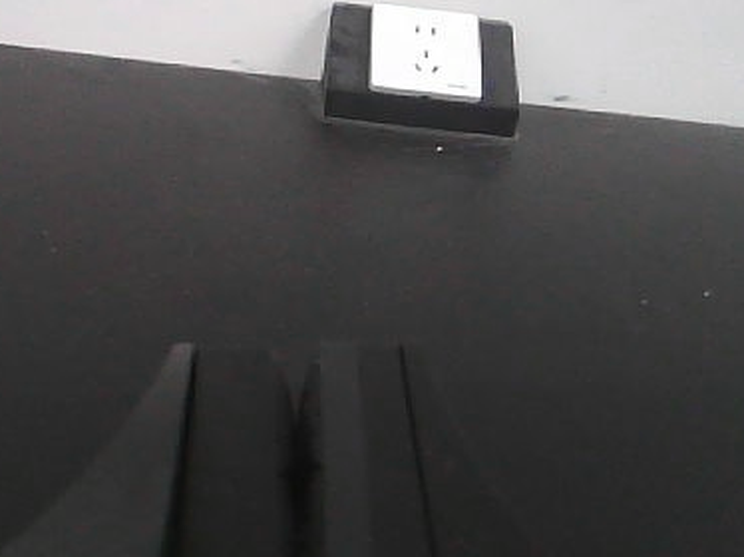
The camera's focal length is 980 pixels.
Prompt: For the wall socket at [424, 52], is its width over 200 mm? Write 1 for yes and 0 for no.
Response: 0

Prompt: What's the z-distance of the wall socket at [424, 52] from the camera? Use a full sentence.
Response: Seen from the camera, the wall socket at [424, 52] lies at a depth of 753 mm.

